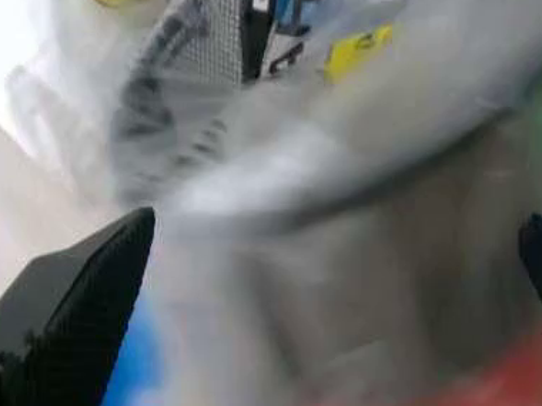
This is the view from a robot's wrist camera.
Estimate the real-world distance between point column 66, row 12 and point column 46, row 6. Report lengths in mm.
14
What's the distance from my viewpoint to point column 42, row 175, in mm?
413
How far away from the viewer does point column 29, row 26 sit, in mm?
366
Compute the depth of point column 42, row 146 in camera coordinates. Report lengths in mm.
367
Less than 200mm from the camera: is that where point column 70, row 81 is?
nope
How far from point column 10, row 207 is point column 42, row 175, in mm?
31
